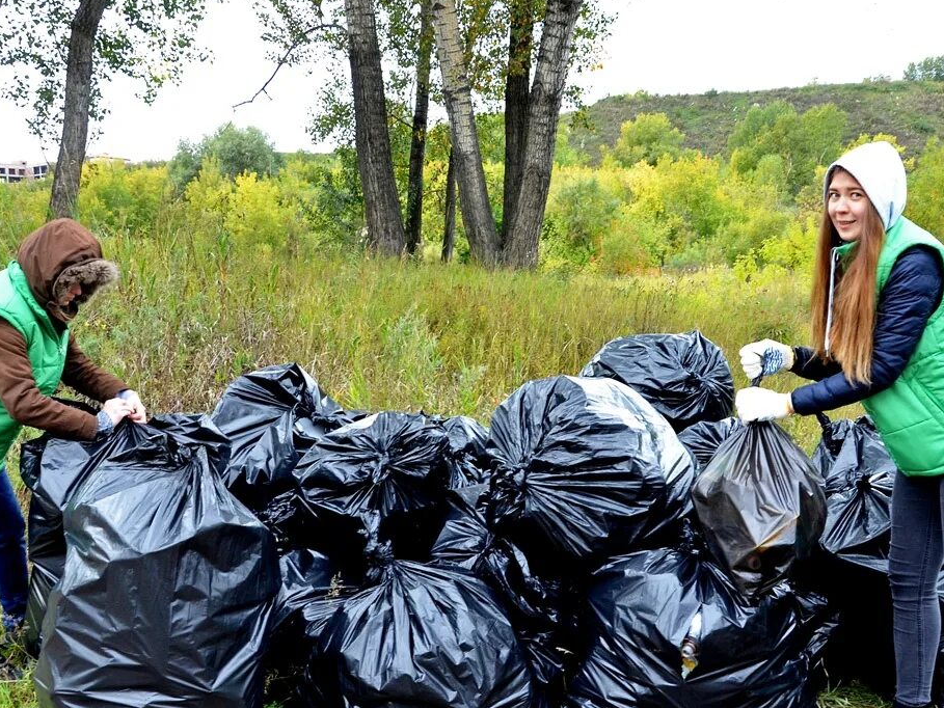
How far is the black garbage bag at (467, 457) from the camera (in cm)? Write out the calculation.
Edges: (460, 415), (474, 485)
True size: about 23.9 cm
Size in the image = sqrt((474 - 460)^2 + (485 - 415)^2) = 71 px
Focal length: about 930 px
Distance = focal length * true size / size in the image = 930 * 23.9 / 71 = 313.1 cm
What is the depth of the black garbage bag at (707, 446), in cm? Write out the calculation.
Edges: (689, 451), (739, 422)
True size: about 20.5 cm
Size in the image = sqrt((739 - 689)^2 + (451 - 422)^2) = 58 px
Distance = focal length * true size / size in the image = 930 * 20.5 / 58 = 328.7 cm
